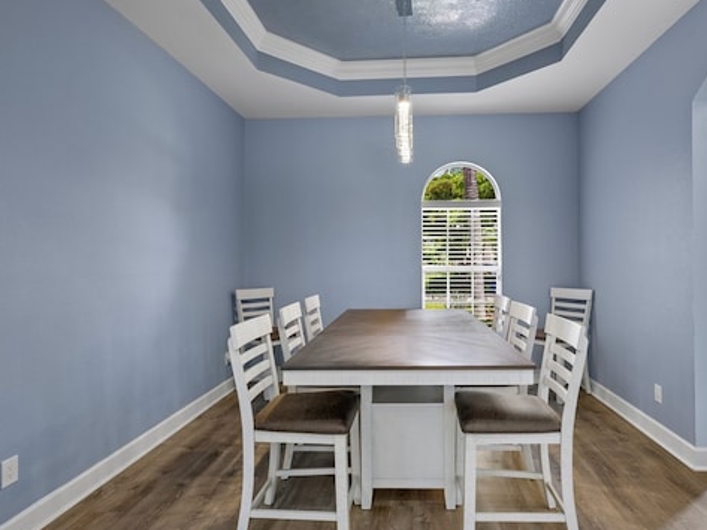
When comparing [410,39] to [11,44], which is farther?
[410,39]

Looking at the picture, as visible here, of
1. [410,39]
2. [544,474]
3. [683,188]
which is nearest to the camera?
[544,474]

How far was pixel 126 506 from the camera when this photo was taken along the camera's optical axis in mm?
2274

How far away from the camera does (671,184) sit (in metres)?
2.58

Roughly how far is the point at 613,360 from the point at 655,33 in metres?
2.41

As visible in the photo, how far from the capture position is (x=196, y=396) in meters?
3.63

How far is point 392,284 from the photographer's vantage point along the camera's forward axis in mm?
4483

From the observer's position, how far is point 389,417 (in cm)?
209

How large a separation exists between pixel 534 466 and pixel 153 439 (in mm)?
2369

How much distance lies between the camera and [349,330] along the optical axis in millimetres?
2553

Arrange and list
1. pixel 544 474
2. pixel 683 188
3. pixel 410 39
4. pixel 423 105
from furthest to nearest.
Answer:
pixel 423 105 > pixel 410 39 > pixel 683 188 > pixel 544 474

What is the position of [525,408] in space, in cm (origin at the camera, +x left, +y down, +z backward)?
(-74, 61, -181)

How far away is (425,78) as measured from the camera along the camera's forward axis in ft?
12.6

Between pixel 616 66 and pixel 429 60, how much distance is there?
1.47 metres

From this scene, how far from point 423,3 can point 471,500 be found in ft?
9.75

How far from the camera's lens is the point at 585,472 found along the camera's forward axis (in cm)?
235

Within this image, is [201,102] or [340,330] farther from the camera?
[201,102]

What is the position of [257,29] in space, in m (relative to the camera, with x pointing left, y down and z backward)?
(0.68, -1.72, -3.35)

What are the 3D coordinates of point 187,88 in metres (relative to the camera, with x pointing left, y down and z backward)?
(1.25, -1.35, -3.57)

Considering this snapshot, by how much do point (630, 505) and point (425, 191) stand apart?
10.5ft

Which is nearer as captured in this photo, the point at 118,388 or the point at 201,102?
the point at 118,388

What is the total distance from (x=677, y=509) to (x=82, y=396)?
2.99 m

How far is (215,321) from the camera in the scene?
4033 mm
